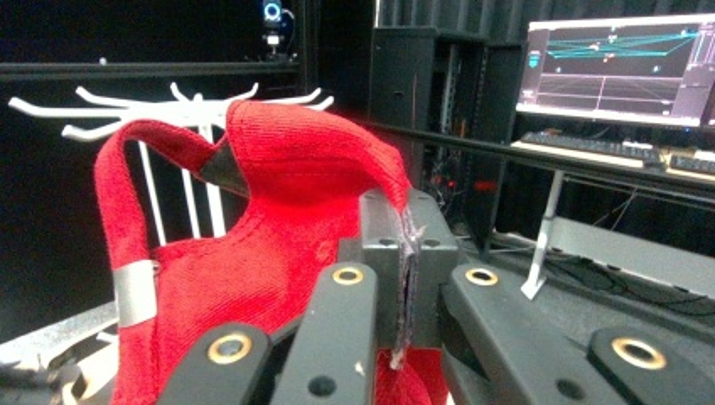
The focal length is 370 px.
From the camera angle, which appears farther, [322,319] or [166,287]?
[166,287]

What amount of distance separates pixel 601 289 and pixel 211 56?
6.642 ft

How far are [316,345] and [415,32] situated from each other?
1.709 metres

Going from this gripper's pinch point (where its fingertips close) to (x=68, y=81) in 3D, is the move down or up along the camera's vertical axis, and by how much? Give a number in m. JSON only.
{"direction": "up", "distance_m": 0.336}

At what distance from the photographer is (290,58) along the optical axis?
59.63 inches

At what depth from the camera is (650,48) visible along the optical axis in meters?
1.258

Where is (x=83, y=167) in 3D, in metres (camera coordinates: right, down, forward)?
(-0.891, -0.111, 1.185)

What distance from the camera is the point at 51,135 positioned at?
109.6 cm

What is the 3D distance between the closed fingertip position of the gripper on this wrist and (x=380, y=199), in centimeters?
0.8

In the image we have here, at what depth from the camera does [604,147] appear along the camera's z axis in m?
1.311

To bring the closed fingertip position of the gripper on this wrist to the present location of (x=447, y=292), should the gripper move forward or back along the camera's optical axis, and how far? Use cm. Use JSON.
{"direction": "back", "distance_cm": 3.6}

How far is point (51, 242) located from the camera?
1.183 m

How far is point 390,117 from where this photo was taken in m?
1.762

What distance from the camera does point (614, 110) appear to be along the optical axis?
135.9cm

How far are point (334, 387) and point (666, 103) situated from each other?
167.0 cm

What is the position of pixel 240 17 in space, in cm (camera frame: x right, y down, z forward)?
(-42.5, -67.2, 132.9)

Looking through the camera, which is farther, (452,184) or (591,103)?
(452,184)

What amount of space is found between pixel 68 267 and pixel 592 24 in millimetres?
2055

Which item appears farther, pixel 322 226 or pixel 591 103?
pixel 591 103

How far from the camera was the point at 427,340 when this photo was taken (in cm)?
8.5

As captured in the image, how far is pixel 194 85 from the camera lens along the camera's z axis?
1250 mm

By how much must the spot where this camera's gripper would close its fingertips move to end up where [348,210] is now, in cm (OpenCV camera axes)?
(-1.2, -0.3, 4.1)

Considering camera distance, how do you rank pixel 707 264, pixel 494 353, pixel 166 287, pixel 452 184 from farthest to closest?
pixel 452 184
pixel 707 264
pixel 166 287
pixel 494 353

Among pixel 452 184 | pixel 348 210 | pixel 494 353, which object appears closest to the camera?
pixel 494 353

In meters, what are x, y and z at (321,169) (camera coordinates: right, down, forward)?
(-0.014, -0.012, 0.140)

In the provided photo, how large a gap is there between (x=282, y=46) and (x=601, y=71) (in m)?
1.227

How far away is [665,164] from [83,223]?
1894mm
